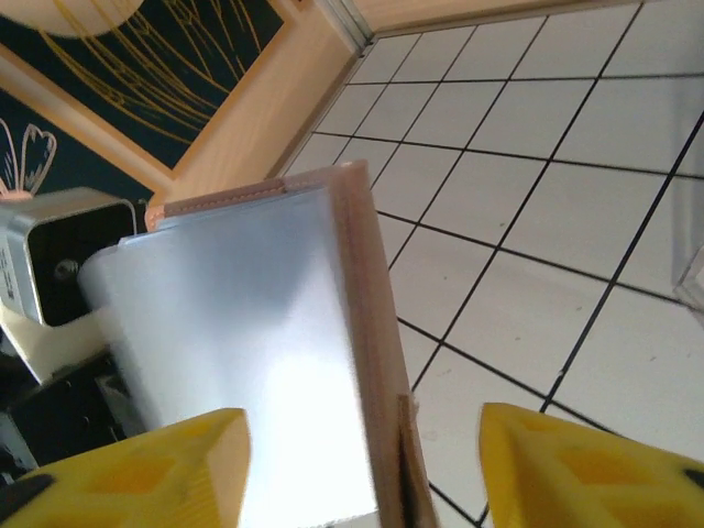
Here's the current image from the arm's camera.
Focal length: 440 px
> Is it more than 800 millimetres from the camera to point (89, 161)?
no
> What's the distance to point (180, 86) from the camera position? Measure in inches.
25.3
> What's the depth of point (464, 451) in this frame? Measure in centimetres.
32.5
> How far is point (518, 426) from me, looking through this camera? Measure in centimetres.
7.7
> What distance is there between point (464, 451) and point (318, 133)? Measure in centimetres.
52.3
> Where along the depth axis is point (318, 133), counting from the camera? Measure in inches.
27.1
